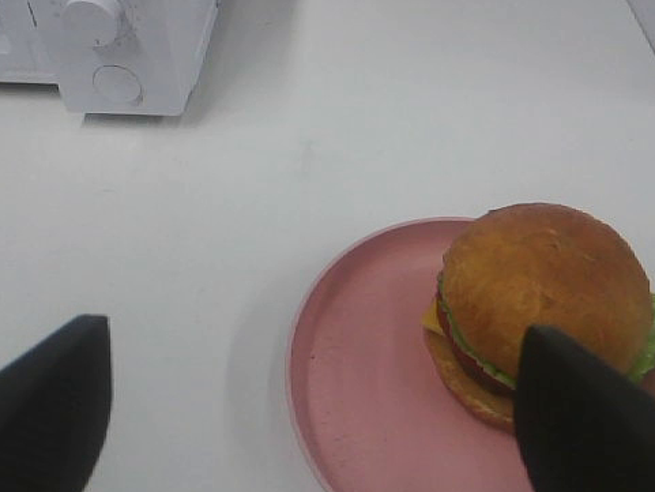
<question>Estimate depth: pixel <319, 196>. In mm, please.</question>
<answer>477 mm</answer>
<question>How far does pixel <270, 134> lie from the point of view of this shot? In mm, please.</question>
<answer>520 mm</answer>
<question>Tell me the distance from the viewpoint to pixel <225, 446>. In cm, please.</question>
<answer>36.5 cm</answer>
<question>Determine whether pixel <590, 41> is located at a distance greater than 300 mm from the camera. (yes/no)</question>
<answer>yes</answer>
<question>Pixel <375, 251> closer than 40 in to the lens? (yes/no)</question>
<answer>yes</answer>
